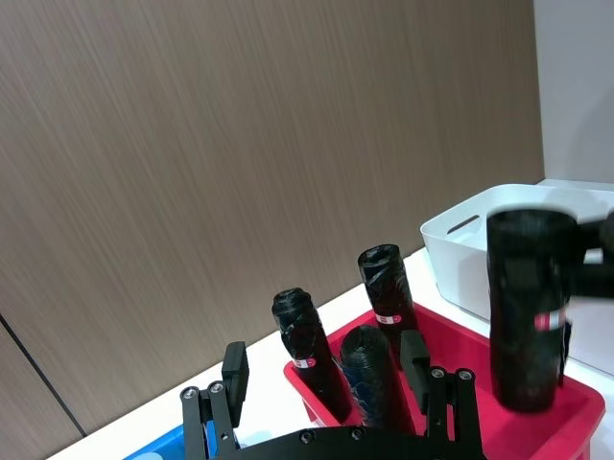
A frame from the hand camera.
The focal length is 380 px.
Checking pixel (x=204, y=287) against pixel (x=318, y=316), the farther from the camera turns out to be pixel (x=204, y=287).
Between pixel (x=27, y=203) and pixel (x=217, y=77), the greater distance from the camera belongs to pixel (x=217, y=77).
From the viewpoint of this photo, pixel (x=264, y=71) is 0.53 m away.
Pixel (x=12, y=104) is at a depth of 0.42 m.
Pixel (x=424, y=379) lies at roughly 0.16 m from the camera.
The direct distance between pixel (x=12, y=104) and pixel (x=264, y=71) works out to 0.30 m.
